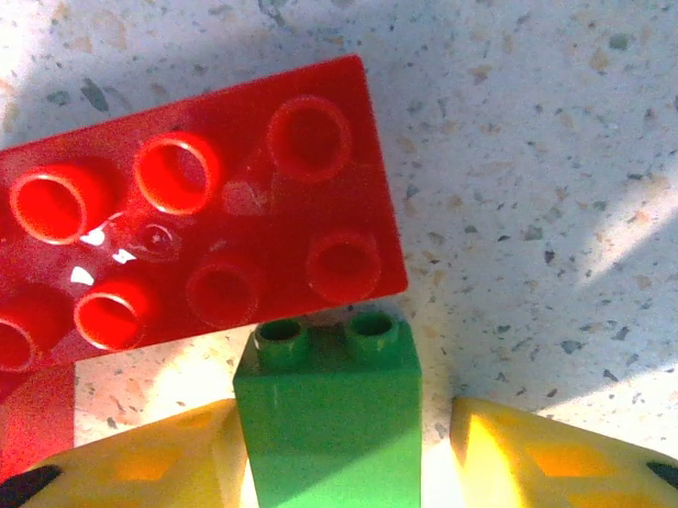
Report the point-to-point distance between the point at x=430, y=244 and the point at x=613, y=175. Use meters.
0.033 metres

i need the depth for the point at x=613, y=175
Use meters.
0.072 metres

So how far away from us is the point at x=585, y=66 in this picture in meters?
0.066 metres

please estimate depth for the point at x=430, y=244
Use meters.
0.077 metres

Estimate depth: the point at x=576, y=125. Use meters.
0.069 metres

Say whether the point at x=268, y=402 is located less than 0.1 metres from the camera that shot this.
yes

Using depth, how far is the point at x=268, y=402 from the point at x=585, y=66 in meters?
0.074 metres

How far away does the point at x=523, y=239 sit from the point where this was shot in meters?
0.077 metres

